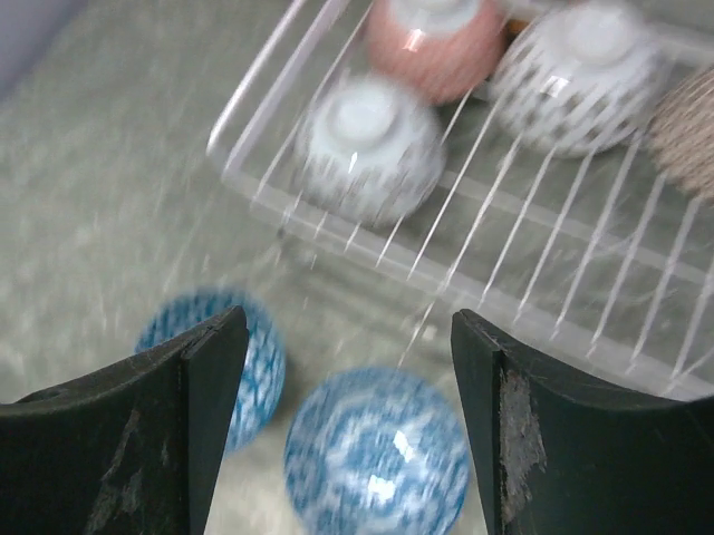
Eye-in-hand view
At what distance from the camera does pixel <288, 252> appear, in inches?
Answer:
about 15.1in
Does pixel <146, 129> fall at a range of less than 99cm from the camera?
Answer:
yes
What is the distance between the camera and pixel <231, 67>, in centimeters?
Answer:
about 44.4cm
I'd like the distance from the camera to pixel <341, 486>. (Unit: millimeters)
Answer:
about 313mm
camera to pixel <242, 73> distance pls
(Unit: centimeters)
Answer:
about 44.1cm
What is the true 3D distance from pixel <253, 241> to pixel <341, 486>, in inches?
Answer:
about 8.4in
